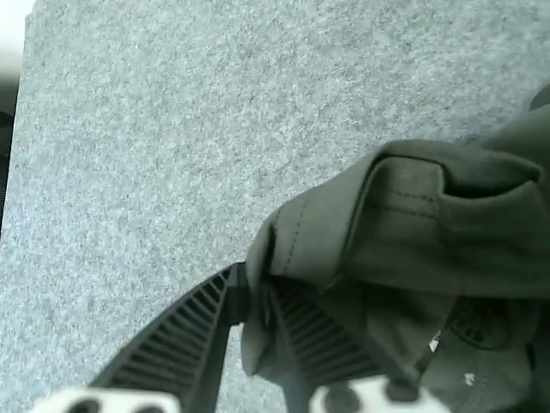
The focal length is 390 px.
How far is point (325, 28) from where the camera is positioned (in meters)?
0.249

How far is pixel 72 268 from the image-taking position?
1.096ft

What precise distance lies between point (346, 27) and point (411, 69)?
0.172 feet

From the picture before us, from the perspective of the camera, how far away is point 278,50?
10.50 inches

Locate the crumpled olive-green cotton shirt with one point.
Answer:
(413, 231)

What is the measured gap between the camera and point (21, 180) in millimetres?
406

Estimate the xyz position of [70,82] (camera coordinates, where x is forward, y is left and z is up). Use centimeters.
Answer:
(39.6, 20.6, 12.7)

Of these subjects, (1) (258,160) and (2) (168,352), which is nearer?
(2) (168,352)

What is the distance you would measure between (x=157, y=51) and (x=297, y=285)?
0.286 m

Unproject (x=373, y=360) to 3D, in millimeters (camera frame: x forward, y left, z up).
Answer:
(86, -22, -34)

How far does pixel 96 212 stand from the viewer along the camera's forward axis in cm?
33.2

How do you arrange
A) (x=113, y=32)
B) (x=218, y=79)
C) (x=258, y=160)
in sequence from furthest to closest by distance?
1. (x=113, y=32)
2. (x=218, y=79)
3. (x=258, y=160)

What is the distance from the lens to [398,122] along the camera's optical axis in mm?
214

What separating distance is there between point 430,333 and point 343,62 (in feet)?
0.530

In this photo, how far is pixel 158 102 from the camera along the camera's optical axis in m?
0.320

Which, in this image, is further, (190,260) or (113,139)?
(113,139)

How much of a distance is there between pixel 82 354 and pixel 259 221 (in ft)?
0.609

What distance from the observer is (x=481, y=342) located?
0.158m
